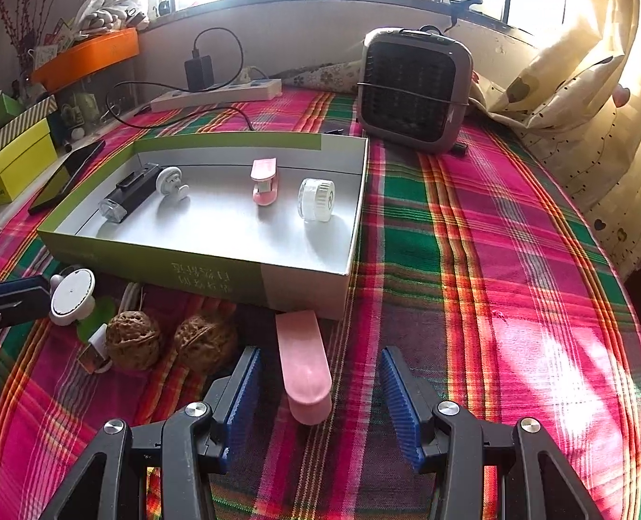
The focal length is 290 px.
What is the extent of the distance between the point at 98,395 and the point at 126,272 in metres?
0.077

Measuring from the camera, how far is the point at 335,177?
9.22 inches

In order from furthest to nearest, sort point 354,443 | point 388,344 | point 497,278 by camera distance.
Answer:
point 497,278
point 388,344
point 354,443

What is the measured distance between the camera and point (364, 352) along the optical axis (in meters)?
0.132

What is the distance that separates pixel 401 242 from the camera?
0.605 feet

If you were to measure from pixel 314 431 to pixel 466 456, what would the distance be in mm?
70

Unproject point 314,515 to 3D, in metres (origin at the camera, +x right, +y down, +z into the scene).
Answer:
(-0.002, 0.098, 0.079)

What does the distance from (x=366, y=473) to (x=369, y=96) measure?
12.63 inches

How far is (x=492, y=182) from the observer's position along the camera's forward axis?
0.844ft

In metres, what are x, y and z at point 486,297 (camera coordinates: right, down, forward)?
(0.101, 0.021, 0.155)

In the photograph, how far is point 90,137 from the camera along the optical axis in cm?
42.2

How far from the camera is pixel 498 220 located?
21.1 cm

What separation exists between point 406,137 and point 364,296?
0.206m

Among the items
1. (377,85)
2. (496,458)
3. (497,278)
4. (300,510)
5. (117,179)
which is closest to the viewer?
(496,458)

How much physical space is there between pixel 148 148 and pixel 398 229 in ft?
0.844

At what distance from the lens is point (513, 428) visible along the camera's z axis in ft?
0.201

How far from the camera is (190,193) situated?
0.223m

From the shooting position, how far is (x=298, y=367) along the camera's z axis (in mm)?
103

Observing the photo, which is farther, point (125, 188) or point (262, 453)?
point (125, 188)

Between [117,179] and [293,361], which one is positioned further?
[117,179]

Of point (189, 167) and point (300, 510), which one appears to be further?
point (189, 167)

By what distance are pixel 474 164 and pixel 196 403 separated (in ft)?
1.099

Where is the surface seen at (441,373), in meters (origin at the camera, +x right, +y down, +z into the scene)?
(0.059, 0.054, 0.124)
